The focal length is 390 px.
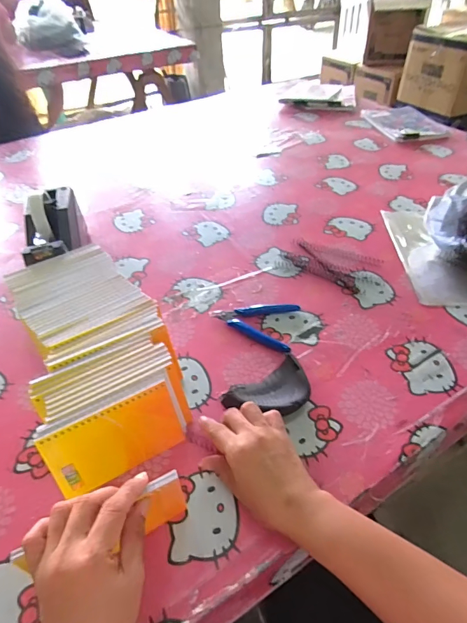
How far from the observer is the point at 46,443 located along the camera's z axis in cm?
36.2

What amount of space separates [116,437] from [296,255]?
408mm

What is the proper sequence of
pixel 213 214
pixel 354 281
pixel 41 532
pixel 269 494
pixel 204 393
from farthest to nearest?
pixel 213 214 > pixel 354 281 > pixel 204 393 > pixel 269 494 > pixel 41 532

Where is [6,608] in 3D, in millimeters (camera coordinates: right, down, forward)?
(-193, 252, 329)

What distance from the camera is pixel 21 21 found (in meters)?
1.989

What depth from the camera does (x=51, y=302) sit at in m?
0.477

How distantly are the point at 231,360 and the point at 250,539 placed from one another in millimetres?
208

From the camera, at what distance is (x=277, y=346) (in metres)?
0.514

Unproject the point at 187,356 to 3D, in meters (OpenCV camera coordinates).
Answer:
(-0.061, 0.060, 0.513)

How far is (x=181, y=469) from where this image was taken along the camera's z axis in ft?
1.339

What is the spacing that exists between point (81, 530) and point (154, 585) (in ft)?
0.367

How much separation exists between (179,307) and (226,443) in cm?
25.9

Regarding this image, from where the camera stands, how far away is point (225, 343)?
0.524 metres

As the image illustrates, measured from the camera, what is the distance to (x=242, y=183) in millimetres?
846

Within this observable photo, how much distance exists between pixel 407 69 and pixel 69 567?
2.285 metres

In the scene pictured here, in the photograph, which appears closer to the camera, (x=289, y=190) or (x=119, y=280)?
(x=119, y=280)

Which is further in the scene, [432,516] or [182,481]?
[432,516]

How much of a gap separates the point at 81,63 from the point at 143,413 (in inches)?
78.37

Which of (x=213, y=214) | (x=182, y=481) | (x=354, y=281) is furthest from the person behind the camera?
(x=213, y=214)

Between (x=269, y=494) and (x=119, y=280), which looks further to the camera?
(x=119, y=280)

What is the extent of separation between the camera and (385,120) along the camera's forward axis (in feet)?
3.531

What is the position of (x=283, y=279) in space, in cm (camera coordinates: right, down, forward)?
(7.9, -5.1, 61.4)

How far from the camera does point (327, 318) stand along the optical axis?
1.823 feet
